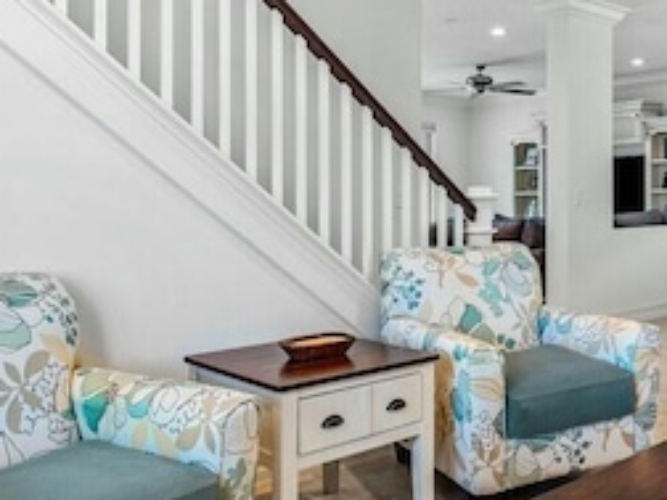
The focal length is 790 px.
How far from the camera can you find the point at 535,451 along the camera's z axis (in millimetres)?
2612

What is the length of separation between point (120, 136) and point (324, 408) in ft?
3.58

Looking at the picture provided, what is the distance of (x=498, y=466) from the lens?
8.40 feet

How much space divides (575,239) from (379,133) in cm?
251

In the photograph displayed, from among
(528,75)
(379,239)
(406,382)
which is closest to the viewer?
(406,382)

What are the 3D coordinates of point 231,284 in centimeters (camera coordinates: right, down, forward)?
(-34, 12, 293)

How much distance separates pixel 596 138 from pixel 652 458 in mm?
4129

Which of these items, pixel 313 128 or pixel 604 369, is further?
pixel 313 128

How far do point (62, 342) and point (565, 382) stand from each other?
1.54 meters

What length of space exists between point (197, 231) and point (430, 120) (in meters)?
8.17

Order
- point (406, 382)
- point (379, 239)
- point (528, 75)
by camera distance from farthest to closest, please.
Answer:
point (528, 75)
point (379, 239)
point (406, 382)

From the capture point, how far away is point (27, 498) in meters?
1.79

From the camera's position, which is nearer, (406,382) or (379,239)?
(406,382)

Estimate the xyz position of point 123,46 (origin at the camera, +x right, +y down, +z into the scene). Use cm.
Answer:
(-82, -83, 341)

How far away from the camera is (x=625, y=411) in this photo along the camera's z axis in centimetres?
271

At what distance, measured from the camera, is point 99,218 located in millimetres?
2658

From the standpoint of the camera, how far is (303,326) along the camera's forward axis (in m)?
3.12

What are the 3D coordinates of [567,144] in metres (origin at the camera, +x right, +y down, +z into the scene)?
(1.65, -0.74, 5.35)

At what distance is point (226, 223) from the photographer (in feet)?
9.49

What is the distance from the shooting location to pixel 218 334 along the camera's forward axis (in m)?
2.91

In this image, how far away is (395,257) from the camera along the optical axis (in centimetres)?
321

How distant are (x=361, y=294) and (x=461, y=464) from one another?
3.01 ft
